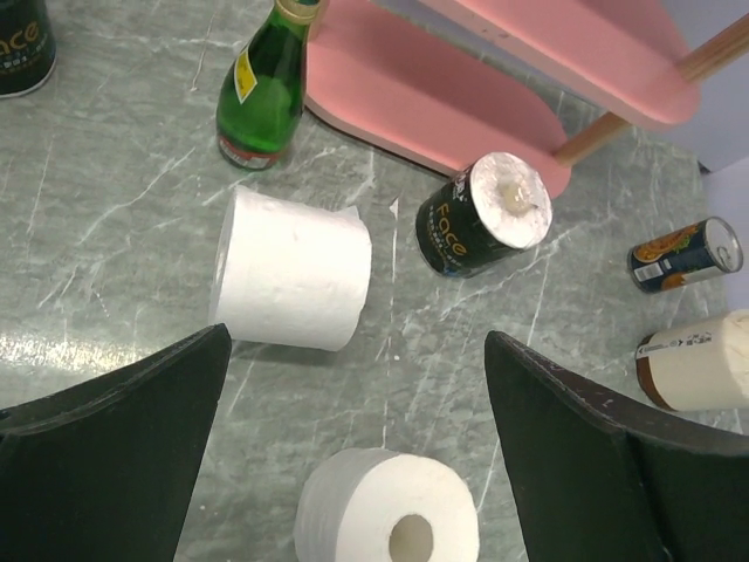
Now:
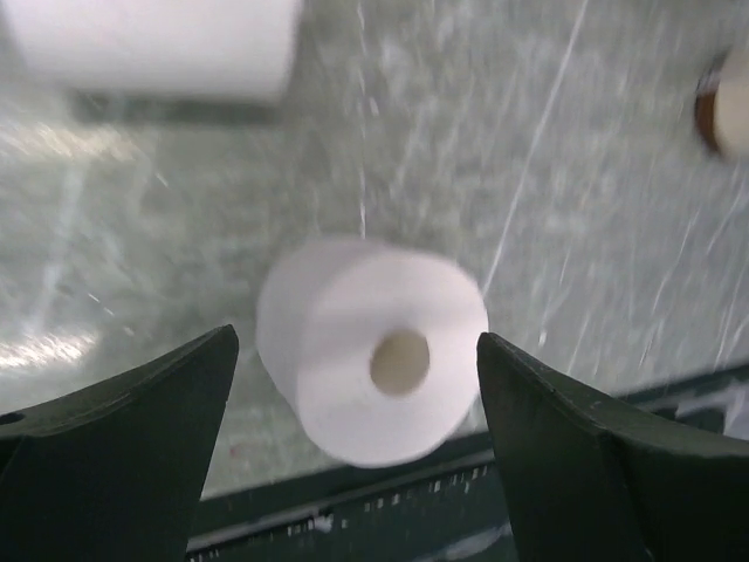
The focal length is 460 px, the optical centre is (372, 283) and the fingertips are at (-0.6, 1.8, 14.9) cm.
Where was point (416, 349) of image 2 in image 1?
[421, 537]
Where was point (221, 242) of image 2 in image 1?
[281, 445]
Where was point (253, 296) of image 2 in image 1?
[297, 490]
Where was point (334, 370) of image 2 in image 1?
[363, 541]
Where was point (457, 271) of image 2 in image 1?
[456, 477]
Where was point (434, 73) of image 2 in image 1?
[438, 338]
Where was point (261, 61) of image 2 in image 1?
[341, 323]
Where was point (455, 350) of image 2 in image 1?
[454, 536]
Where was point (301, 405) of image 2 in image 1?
out of view
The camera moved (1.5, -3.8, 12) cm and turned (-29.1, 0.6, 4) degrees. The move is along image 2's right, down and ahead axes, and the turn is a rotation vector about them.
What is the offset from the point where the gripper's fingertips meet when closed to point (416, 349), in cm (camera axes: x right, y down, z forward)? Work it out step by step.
Match in image 1: (421, 537)
Lens distortion: small
Without the rotation = (421, 537) rotated by (29.1, -0.6, -4) degrees = (418, 278)
Disparity in y = 278 - 349 = -71 px
Pixels from centre = 278 - 283 = -5 px
Depth = (focal length * move down - pixels from centre * move ahead) / disparity = (460 * (-3.8) - (-5) * 12) / (-71) = (-1748 - (-60)) / (-71) = -1688 / (-71) = 23.8 cm
Right of the camera = (x - centre x) * depth / focal length = (416 - 372) * 23.8 / 460 = 2.3 cm
Down from the camera = (y - centre y) * depth / focal length = (349 - 283) * 23.8 / 460 = 3.4 cm
From the fingertips = (right, down, depth) - fingertips = (2.3, 3.4, 23.8) - (-0.6, 1.8, 14.9) = (2.9, 1.6, 8.9) cm
Would closing now pinch that exact spot? no
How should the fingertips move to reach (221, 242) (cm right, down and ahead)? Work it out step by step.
Match in image 1: (281, 445)
Lens distortion: small
Without the rotation = (281, 445) rotated by (29.1, -0.6, -4) degrees = (283, 210)
Disparity in x = 283 - 221 = 62 px
Pixels from centre = 283 - 372 = -89 px
Depth = (focal length * move right - pixels from centre * move ahead) / disparity = (460 * 1.5 - (-89) * 12) / 62 = (690 - (-1068)) / 62 = 1758 / 62 = 28.4 cm
Right of the camera = (x - centre x) * depth / focal length = (221 - 372) * 28.4 / 460 = -9.3 cm
Down from the camera = (y - centre y) * depth / focal length = (242 - 283) * 28.4 / 460 = -2.5 cm
From the fingertips = (right, down, depth) - fingertips = (-9.3, -2.5, 28.4) - (-0.6, 1.8, 14.9) = (-8.7, -4.3, 13.5) cm
Would closing now pinch that exact spot? no
